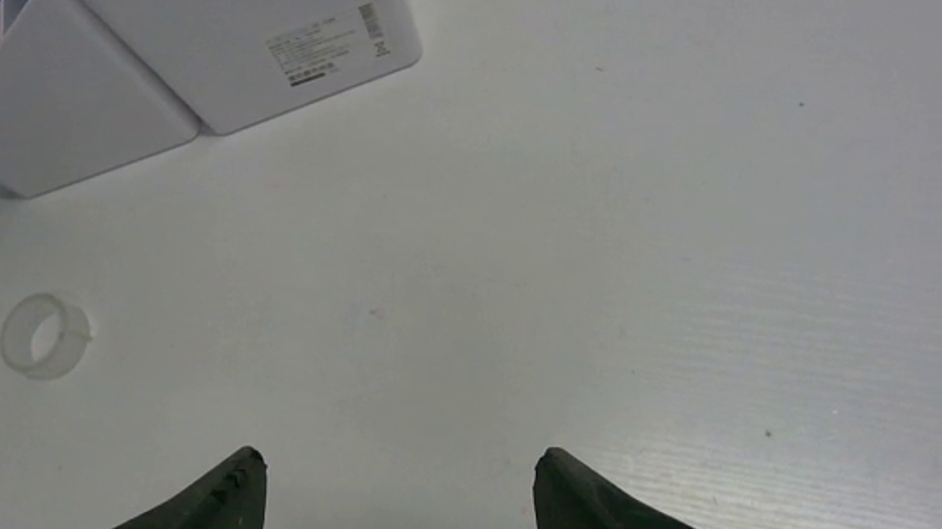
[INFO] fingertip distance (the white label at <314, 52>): 0.305 m
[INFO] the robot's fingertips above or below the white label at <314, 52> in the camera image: below
